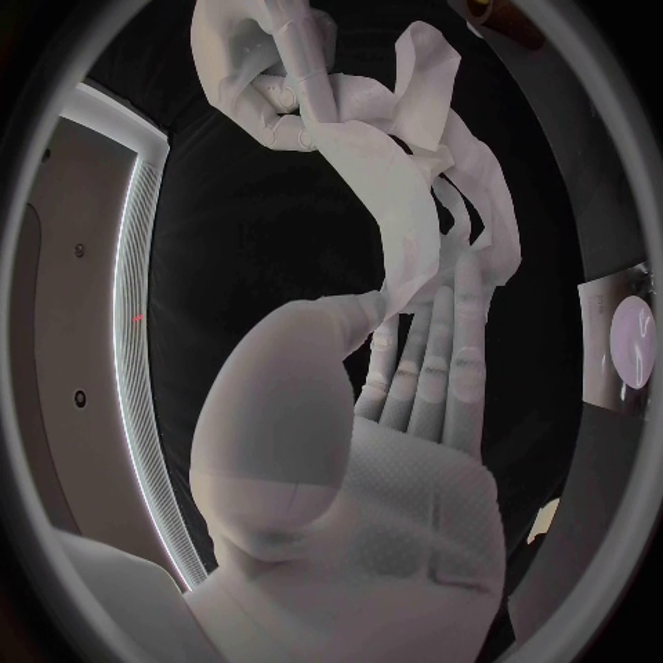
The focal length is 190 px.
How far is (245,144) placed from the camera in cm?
61.3

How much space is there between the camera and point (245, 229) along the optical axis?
621mm

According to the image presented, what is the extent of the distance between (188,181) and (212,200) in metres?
0.324

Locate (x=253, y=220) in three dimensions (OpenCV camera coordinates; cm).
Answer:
(-29.5, -32.9, 60.8)

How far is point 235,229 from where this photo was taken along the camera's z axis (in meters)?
0.635

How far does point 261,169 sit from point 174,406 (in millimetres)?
1107

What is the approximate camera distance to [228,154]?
2.108 ft

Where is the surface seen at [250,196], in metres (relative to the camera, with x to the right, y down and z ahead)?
(-0.318, -0.415, 0.610)

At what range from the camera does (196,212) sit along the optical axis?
0.711m

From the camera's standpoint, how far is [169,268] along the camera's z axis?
2.626 ft

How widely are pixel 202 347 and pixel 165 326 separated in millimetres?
411

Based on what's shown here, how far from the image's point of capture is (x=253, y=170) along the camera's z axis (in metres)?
0.604

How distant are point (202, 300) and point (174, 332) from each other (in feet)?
1.001

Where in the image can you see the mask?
(415,207)

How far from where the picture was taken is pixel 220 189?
659mm
